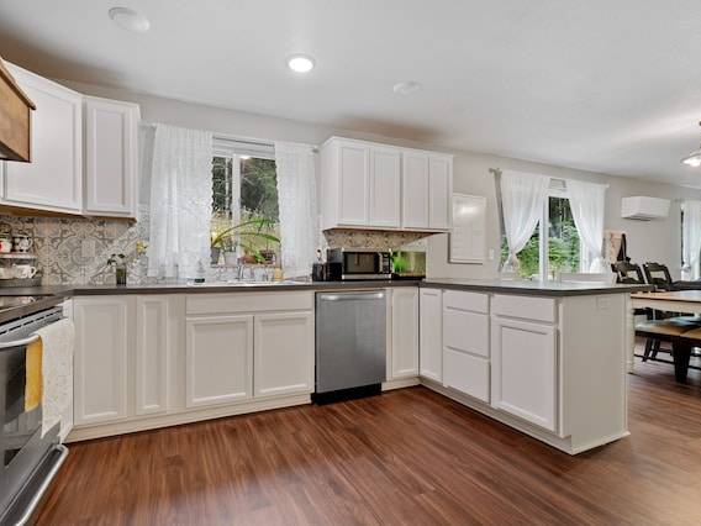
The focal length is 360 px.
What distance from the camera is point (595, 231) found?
534 centimetres

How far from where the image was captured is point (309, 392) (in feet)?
8.98

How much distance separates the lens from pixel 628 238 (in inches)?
226

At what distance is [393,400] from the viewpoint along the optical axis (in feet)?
9.54

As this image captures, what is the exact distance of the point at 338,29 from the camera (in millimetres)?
2085

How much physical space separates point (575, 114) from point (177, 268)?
3707mm

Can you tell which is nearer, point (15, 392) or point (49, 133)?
point (15, 392)

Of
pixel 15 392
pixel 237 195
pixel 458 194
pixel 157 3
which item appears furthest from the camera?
pixel 458 194

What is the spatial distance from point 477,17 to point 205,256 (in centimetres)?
245

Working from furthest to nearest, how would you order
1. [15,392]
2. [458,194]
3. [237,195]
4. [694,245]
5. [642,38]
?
[694,245]
[458,194]
[237,195]
[642,38]
[15,392]

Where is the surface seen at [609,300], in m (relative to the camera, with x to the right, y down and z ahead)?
(1.55, 0.23, 2.26)

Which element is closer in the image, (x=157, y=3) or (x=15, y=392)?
(x=15, y=392)

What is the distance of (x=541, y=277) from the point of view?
5.01 metres

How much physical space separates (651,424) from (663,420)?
0.48 ft

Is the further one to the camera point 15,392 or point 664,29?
point 664,29

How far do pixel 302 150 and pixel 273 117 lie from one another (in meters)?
0.39

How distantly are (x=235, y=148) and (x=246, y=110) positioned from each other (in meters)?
0.34

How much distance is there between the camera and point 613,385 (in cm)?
229

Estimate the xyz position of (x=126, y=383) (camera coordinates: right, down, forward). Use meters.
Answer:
(-1.38, 0.74, 2.17)

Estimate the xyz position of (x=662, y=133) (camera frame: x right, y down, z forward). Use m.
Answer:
(3.21, -1.33, 3.90)

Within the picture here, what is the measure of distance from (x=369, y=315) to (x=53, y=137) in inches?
95.9

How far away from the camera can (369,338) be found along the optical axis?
2951mm

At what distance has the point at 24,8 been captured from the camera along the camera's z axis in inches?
72.0
